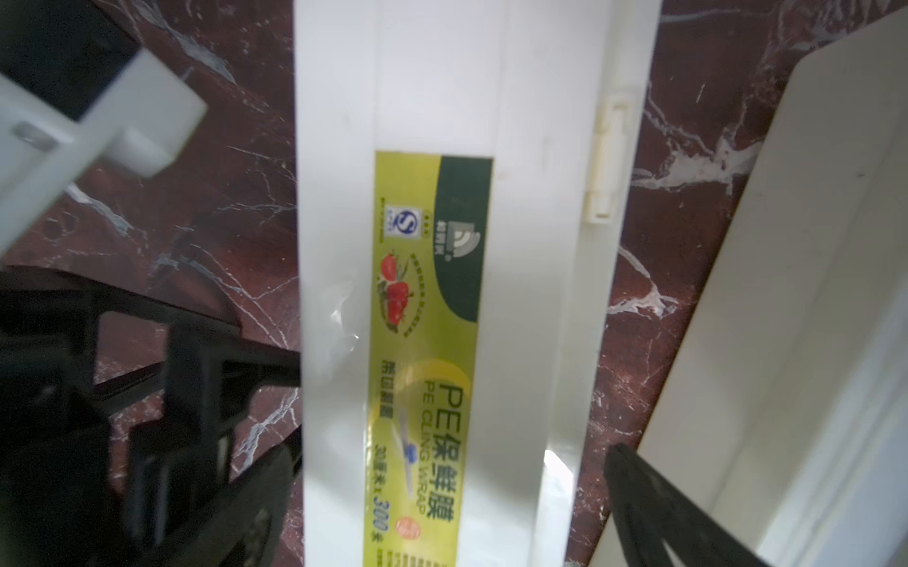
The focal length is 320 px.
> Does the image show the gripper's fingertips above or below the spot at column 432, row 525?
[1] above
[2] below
[1]
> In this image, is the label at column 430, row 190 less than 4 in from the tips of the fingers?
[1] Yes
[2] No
[1]
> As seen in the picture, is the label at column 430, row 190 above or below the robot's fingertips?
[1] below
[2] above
[2]
